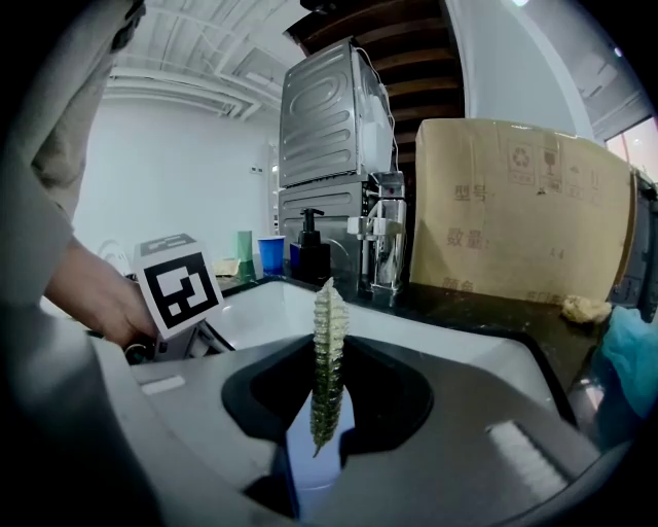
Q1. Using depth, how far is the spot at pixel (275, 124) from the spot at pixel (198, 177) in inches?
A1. 59.7 inches

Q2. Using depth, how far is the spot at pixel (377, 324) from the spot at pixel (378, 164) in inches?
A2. 24.1 inches

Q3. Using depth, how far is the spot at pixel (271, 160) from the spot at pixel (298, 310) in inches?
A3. 103.8 inches

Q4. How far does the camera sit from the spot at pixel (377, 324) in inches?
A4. 8.4 inches

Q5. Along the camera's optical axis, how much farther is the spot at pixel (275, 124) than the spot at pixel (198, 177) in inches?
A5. 22.8 inches

